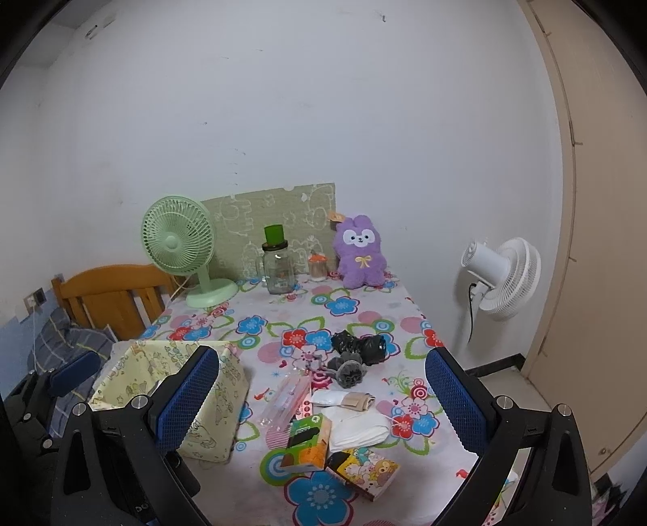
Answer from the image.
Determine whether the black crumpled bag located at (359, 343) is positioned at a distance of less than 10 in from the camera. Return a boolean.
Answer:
False
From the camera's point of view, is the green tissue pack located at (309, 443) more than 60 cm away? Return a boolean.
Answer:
False
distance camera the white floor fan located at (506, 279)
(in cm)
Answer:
62.6 cm.
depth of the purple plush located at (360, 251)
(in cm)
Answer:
67.9 cm.
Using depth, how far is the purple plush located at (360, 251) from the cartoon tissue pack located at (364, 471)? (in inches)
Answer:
21.8 in.
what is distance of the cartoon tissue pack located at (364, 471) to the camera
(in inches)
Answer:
8.1 in.
